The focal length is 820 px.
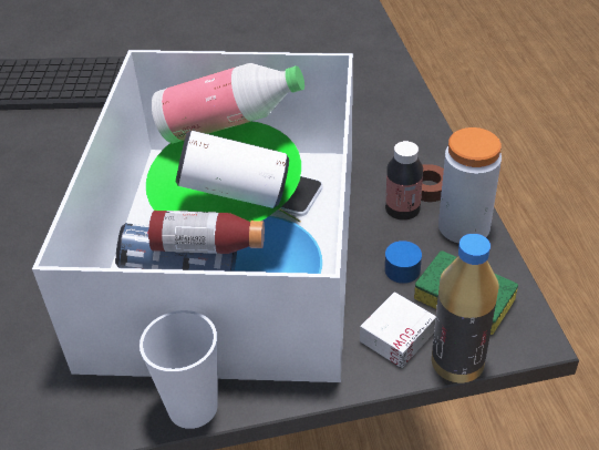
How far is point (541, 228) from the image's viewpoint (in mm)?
2256

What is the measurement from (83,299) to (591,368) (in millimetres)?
1433

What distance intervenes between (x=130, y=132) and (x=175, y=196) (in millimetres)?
139

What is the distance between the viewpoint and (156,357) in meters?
0.846

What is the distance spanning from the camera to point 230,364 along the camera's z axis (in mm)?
895

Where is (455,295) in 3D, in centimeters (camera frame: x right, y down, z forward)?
(15.6, 7.0, 80.9)

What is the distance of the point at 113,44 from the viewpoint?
1.434 metres

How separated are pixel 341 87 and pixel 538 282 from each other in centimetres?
120.7

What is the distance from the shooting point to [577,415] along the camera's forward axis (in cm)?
182.6

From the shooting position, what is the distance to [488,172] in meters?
0.960

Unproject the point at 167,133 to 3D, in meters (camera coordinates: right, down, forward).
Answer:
(-0.164, -0.114, 1.024)

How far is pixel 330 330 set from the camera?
84.3cm

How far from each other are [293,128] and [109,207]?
0.290 metres

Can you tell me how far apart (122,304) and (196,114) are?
27.4 cm

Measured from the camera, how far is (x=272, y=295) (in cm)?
81.2

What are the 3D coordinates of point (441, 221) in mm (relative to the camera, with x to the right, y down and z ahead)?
(183, -5, 1046)

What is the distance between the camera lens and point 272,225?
103.8 centimetres
